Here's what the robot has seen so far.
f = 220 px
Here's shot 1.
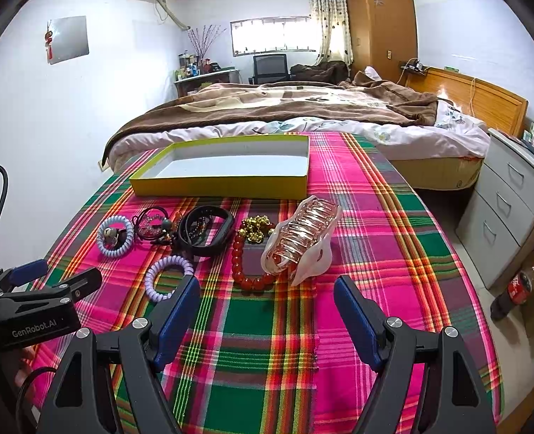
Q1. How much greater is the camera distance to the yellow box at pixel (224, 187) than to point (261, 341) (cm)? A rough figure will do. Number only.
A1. 13

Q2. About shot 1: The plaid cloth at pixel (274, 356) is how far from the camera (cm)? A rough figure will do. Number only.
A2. 13

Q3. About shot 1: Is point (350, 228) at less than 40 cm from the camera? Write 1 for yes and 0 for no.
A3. 1

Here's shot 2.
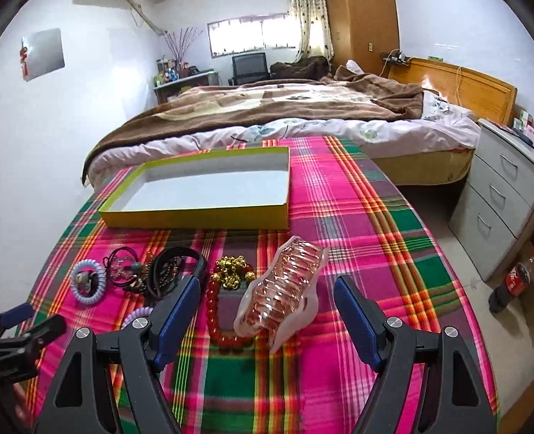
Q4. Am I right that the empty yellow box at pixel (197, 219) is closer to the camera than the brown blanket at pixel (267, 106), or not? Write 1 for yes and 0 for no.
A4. 1

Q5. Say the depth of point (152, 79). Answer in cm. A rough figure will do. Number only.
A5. 197

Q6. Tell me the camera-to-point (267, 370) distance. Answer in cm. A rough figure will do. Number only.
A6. 13

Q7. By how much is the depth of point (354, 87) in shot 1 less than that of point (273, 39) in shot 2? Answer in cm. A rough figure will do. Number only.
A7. 53

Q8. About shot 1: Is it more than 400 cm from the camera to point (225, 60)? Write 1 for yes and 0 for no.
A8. 0

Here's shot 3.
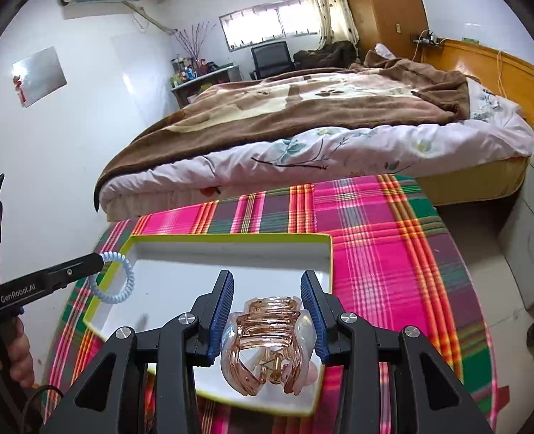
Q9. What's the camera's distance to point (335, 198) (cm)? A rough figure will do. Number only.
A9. 27

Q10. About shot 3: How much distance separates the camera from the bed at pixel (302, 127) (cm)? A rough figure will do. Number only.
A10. 58

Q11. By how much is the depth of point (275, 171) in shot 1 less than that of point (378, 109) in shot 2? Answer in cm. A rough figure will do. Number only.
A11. 50

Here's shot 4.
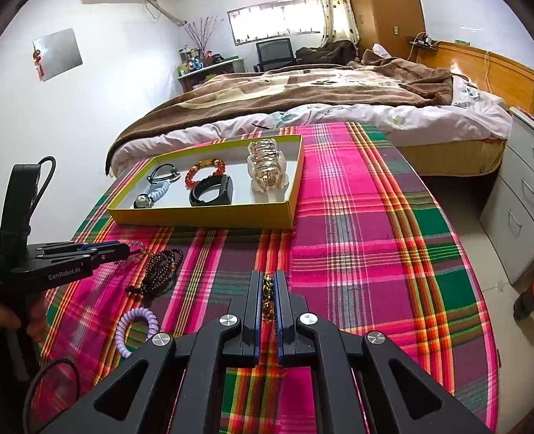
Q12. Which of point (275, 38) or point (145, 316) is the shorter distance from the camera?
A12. point (145, 316)

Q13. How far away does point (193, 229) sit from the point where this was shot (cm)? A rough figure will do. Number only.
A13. 24

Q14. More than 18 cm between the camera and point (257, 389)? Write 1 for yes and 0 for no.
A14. 0

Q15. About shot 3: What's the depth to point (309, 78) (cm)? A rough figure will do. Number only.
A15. 137

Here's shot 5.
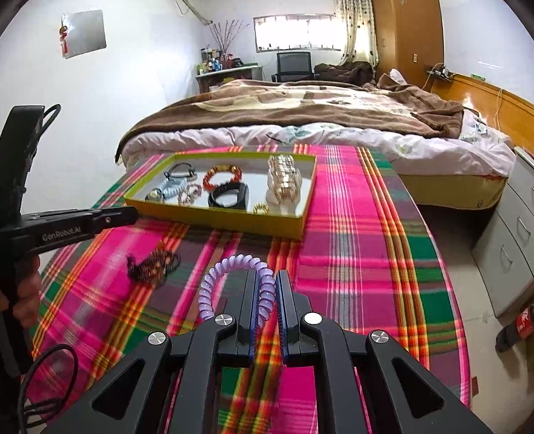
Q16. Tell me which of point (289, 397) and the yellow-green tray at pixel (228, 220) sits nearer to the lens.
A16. point (289, 397)

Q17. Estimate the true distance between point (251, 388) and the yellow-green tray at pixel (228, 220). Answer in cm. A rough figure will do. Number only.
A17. 18

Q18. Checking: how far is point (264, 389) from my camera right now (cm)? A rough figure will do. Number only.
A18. 12

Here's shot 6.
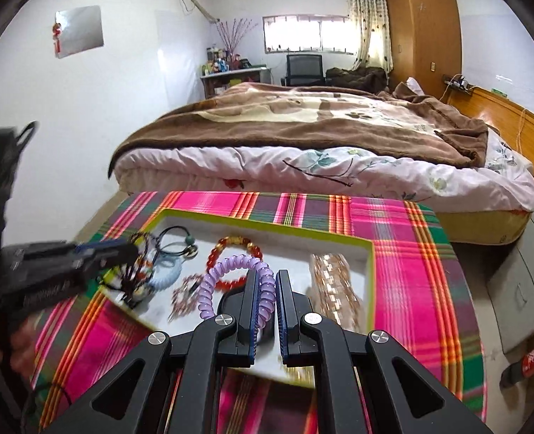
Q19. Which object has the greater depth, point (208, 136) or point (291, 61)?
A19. point (291, 61)

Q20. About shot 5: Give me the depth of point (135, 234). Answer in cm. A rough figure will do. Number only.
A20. 27

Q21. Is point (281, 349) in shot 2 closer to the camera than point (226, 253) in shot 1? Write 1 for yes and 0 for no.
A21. 1

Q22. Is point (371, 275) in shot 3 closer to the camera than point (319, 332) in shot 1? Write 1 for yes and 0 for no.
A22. 0

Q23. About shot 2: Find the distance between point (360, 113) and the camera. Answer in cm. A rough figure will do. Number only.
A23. 78

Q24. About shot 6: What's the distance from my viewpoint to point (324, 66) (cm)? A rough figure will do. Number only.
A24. 208

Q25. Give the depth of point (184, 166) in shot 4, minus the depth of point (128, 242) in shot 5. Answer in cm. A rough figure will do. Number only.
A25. 10

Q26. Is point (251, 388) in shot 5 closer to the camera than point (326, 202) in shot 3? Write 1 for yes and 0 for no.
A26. 1

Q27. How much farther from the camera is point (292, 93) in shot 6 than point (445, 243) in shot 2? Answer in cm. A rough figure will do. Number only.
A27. 55

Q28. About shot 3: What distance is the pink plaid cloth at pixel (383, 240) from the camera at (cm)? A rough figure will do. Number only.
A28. 21

